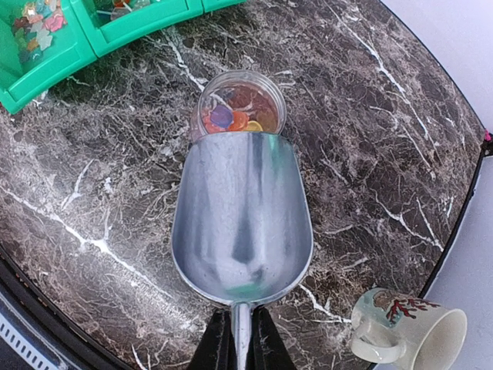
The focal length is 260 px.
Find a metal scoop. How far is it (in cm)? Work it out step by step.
Pixel: (242, 239)
Edges: (172, 250), (312, 250)
Apparent span = 312 - 172 = 140 px
Real span ≈ 5.6 cm
Depth = focal length * real span / apparent span = 260 * 5.6 / 140 = 10.4 cm
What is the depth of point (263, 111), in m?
0.178
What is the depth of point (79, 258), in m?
0.265
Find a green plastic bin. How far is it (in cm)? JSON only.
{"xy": [23, 81], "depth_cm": 19.4}
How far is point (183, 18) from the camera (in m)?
0.234
